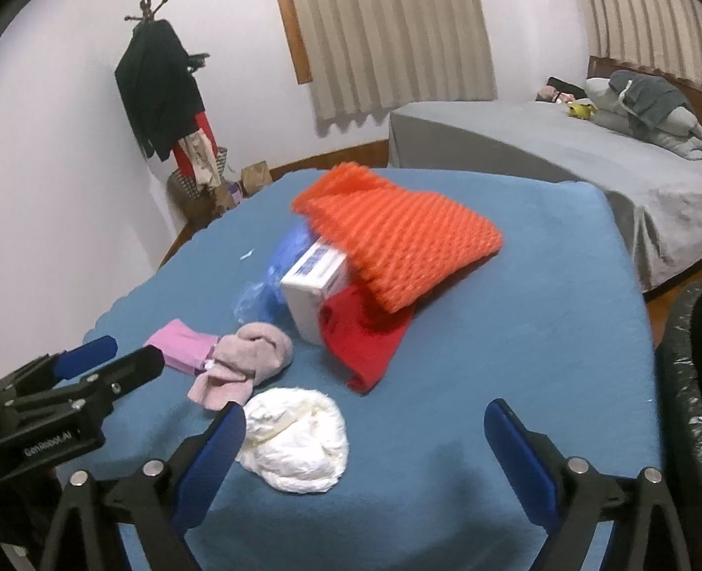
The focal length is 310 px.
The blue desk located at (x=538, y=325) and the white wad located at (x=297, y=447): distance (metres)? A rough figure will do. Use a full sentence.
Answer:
The distance from the blue desk located at (x=538, y=325) to the white wad located at (x=297, y=447) is 0.17 m.
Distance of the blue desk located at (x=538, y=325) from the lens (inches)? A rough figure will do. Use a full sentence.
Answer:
From the viewpoint of this photo, the blue desk located at (x=538, y=325) is 7 in away.
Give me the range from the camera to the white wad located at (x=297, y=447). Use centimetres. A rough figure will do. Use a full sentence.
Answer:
The camera is separated from the white wad located at (x=297, y=447) by 12 cm.
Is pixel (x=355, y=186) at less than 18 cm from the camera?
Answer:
no
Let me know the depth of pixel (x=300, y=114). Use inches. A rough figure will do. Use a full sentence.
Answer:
Pixel (x=300, y=114) appears at a camera distance of 84 in.
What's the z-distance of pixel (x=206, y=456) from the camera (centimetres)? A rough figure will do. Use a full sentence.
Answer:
The distance from the camera to pixel (x=206, y=456) is 7 cm.
